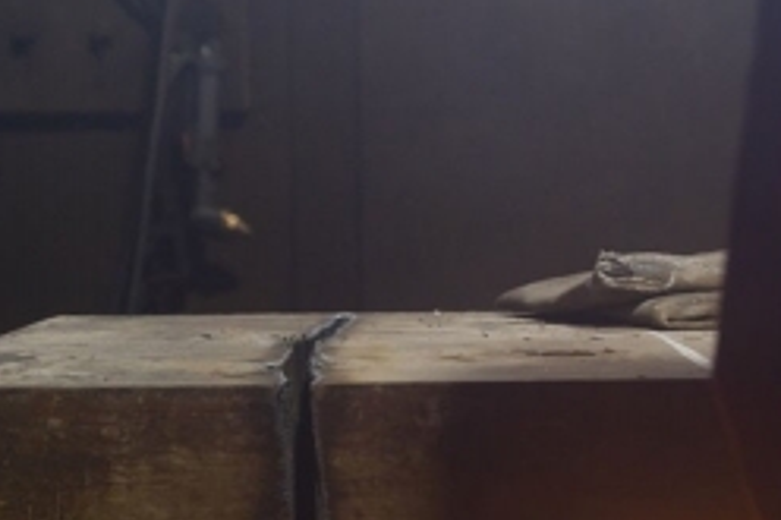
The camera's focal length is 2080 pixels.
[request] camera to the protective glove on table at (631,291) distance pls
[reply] About 7.3 ft
